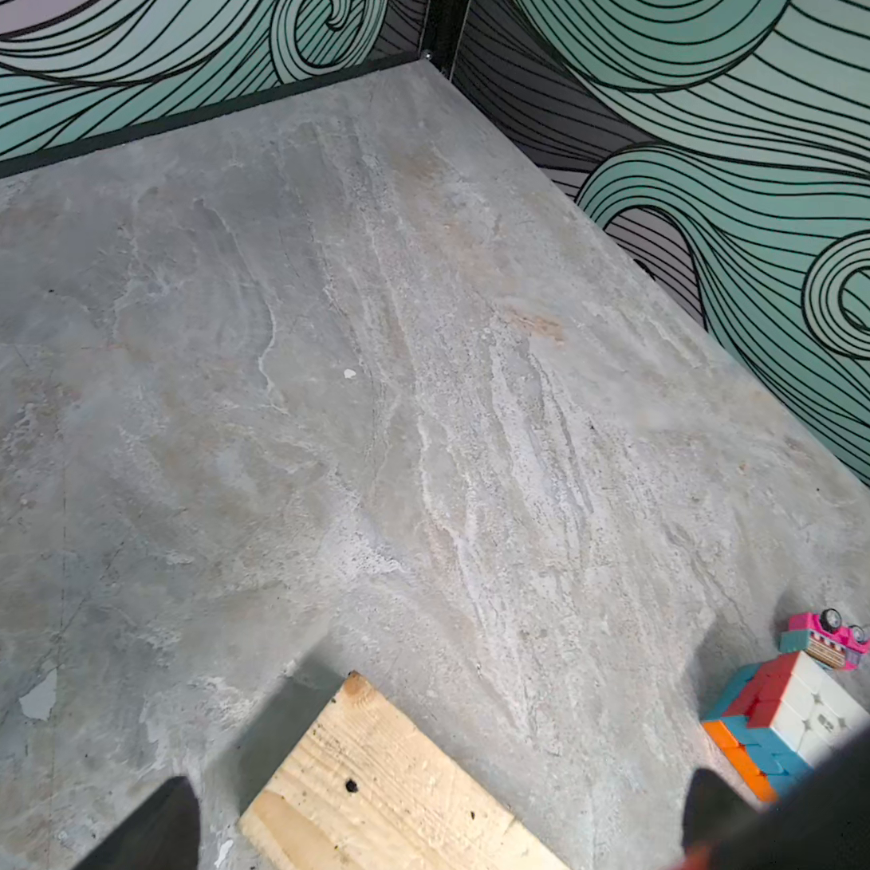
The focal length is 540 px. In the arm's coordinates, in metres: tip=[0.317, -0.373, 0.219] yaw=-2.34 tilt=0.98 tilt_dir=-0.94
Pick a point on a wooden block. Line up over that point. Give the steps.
Wooden block: pixel (379, 826)
Spot straight below the gripper: (348, 791)
Error right in the image ~ 0.015 m
Error up in the image ~ -0.013 m
Image right, in the arm's axes = (cos(yaw), sin(yaw)) = (cos(-2.34), sin(-2.34)) = (-0.696, -0.718)
Image up, in the arm's axes = (-sin(yaw), cos(yaw)) = (0.718, -0.696)
Move = error right * image right + error up * image up = 0.015 * (-0.696, -0.718) + (-0.013) * (0.718, -0.696) = (-0.020, -0.002) m
New position = tip + move = (0.317, -0.373) + (-0.020, -0.002) = (0.297, -0.375) m
Distance to move = sqrt((-0.020)**2 + (-0.002)**2) = 0.02010 m
Already lined up (within 0.02 m)? 0.02010 >= 0.02, so no
